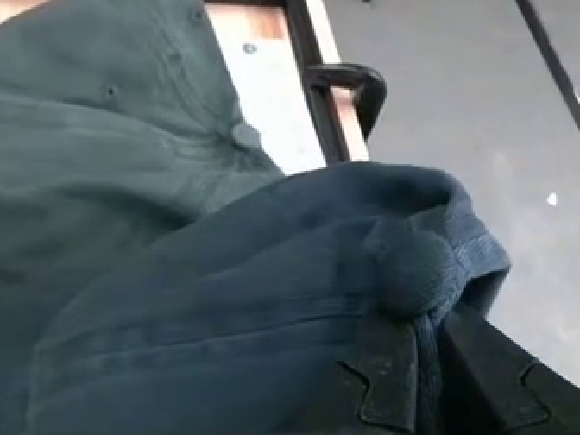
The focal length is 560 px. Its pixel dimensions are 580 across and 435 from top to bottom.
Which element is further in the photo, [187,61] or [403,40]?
[403,40]

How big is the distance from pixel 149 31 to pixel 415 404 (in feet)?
0.828

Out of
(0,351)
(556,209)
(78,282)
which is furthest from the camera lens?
(556,209)

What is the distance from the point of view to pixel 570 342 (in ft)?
4.580

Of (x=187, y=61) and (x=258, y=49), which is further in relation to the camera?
(x=258, y=49)

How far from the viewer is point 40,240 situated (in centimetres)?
22.6

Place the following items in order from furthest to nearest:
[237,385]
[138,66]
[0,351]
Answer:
[138,66]
[0,351]
[237,385]

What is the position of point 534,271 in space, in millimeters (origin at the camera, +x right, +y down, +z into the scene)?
(682, 152, 1481)

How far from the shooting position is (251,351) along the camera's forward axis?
0.392 feet

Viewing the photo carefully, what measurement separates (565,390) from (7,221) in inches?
8.28

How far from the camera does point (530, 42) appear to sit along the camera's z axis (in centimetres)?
197.0

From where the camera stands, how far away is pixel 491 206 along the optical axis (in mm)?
1566

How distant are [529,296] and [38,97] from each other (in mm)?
1436

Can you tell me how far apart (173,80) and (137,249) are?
95 millimetres

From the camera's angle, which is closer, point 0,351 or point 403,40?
point 0,351

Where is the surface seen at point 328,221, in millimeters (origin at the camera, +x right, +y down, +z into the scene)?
(9, 1, 129)

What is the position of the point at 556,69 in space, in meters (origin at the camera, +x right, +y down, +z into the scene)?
(0.975, -0.542, 1.923)

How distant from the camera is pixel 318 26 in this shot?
0.548 metres

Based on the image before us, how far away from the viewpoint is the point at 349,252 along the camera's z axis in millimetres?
116

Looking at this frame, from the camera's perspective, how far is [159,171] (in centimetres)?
24.2

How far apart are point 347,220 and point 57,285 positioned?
0.135 m

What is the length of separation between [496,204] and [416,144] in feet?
0.963

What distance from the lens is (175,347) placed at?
0.422ft
